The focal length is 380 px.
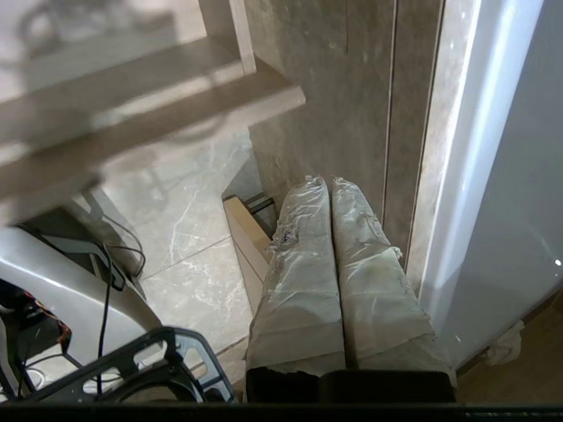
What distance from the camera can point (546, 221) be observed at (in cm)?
68.5

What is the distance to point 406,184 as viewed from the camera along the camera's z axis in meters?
0.46

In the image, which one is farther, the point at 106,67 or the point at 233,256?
the point at 233,256

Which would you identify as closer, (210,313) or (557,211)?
(557,211)

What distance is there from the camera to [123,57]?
19.00 inches

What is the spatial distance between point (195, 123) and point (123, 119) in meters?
0.09

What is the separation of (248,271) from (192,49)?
679mm

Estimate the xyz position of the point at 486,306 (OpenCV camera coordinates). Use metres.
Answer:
(0.445, 0.208, 0.790)

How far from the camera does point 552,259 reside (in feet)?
2.84

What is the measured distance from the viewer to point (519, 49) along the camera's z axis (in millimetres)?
350

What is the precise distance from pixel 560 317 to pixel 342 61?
4.585 feet

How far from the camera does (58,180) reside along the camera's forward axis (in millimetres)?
364

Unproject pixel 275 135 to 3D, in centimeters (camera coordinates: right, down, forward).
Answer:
(-1.2, -16.0, 79.3)

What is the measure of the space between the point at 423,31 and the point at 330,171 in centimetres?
31.5

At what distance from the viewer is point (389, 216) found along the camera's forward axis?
0.52m

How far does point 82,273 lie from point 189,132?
0.42 metres

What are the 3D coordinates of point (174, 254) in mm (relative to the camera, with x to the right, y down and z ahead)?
(-293, 120, 1041)

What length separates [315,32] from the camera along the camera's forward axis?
0.49m

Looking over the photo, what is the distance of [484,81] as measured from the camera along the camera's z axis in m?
0.35

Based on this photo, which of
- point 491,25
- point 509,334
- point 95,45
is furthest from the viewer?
point 509,334

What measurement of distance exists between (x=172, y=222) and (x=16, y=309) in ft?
1.24

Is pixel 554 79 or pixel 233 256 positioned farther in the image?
pixel 233 256

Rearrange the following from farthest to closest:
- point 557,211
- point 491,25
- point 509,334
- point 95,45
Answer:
point 509,334
point 557,211
point 95,45
point 491,25
